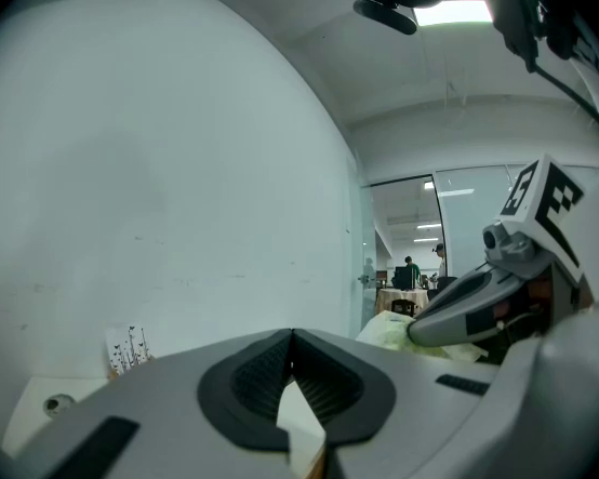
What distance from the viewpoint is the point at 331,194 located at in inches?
44.38

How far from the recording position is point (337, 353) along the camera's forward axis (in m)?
0.07

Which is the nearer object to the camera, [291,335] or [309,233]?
[291,335]

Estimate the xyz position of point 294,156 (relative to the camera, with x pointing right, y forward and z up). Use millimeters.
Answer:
(-21, 779, 420)

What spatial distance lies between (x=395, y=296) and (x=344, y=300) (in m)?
2.29

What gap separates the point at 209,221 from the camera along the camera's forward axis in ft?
1.30

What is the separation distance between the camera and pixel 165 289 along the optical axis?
0.29 meters

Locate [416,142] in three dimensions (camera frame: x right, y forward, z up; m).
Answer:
(1.683, 1.905, 1.413)

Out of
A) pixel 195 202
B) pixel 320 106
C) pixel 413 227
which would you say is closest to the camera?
pixel 195 202

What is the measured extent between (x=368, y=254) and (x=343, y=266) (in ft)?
1.41

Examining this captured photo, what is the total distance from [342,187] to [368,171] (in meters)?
1.26

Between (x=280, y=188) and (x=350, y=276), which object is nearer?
(x=280, y=188)

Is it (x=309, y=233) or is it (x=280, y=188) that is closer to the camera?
(x=280, y=188)

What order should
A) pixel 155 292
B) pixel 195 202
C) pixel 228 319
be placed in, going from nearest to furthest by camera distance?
1. pixel 155 292
2. pixel 195 202
3. pixel 228 319

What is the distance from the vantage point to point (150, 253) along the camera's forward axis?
27.0cm

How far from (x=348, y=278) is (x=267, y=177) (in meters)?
1.02

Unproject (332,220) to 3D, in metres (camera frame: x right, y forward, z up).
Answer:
(0.222, 1.089, 0.132)

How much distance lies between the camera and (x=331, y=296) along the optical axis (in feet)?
3.22

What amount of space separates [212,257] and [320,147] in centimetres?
103.8

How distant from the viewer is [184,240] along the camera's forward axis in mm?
338

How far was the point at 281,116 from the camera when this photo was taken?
2.382 ft

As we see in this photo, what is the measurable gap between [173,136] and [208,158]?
0.366 ft

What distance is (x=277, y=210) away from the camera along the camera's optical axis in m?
0.64
